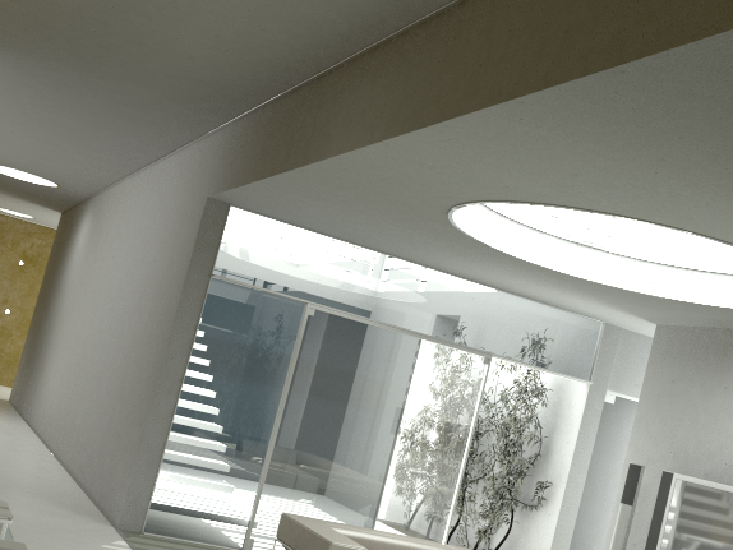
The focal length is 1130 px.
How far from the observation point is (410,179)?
6438 mm

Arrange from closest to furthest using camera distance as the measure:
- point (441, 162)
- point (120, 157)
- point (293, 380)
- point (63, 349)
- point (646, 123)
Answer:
point (646, 123), point (441, 162), point (293, 380), point (120, 157), point (63, 349)

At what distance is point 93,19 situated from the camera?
7256mm

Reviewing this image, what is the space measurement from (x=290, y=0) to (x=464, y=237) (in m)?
2.57

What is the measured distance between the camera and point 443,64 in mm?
5220

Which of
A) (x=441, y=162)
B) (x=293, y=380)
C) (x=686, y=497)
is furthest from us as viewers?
(x=293, y=380)

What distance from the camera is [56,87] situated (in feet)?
31.5

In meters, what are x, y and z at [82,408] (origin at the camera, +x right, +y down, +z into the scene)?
(-2.97, 1.41, 12.12)

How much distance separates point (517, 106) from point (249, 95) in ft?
12.8

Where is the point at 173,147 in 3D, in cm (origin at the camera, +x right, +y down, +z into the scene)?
(-180, -119, 1091)

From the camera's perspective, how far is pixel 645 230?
7.41 meters

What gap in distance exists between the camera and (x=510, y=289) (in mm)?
9965

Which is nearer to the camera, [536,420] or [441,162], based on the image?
[441,162]

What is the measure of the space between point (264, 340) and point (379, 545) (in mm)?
2418

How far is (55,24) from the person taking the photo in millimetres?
7635

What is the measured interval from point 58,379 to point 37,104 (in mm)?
4975

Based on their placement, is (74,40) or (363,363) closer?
(74,40)

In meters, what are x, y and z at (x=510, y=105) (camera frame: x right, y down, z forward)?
(0.57, -0.67, 4.51)

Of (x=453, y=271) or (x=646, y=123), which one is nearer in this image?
(x=646, y=123)

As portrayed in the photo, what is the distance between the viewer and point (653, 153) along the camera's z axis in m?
4.63

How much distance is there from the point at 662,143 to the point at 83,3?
3.93m

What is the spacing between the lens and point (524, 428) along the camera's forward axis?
35.1ft

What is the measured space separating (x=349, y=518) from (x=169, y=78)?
3.90 metres
